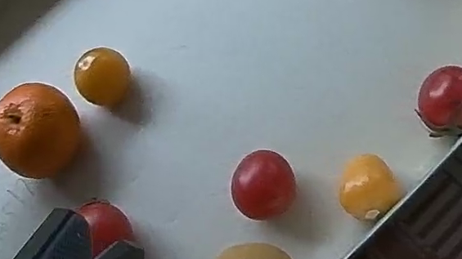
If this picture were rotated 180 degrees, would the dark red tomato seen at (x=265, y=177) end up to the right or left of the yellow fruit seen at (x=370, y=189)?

right

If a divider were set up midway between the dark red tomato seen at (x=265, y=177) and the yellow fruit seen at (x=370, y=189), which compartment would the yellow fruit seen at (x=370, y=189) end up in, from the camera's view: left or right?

right

